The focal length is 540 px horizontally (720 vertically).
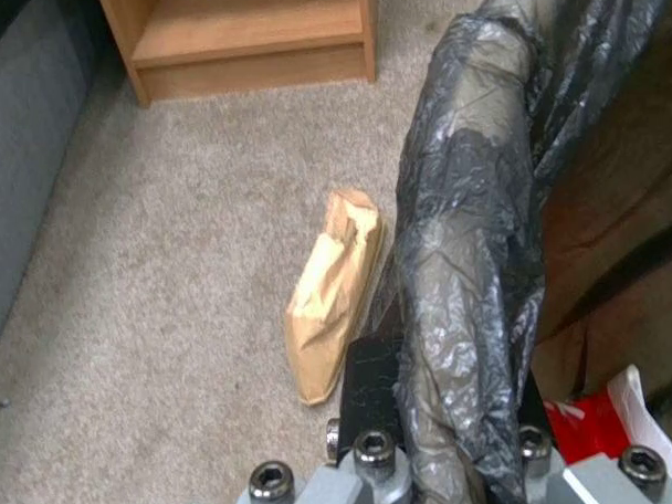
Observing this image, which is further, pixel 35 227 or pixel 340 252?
pixel 35 227

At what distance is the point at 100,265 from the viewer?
71.7cm

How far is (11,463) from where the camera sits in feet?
1.92

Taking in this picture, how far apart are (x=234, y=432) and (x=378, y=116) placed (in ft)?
1.33

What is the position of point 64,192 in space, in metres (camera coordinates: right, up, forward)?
(-0.383, 0.062, 0.805)

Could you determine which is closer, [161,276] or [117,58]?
[161,276]

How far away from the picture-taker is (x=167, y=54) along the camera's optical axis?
2.782 feet

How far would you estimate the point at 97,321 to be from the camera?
67.0cm

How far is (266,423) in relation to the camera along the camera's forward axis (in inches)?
22.03

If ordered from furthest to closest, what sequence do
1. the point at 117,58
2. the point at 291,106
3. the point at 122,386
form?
the point at 117,58 → the point at 291,106 → the point at 122,386

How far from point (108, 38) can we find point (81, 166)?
0.828ft

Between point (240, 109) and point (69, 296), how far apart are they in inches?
12.44

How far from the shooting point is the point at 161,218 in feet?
2.45

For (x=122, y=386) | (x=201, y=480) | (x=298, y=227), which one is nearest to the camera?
(x=201, y=480)

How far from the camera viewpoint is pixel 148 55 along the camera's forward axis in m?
0.85

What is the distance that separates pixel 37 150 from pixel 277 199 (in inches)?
13.35

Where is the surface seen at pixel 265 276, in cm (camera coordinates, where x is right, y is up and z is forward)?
(-8.2, -2.3, 66.5)

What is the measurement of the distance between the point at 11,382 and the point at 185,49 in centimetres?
42.4

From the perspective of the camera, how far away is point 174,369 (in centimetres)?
61.5

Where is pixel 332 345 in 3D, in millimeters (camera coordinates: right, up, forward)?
(-2, -71, 547)

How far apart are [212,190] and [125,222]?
119mm

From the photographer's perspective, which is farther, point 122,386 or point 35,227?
point 35,227

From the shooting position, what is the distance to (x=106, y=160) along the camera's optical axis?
0.83 metres
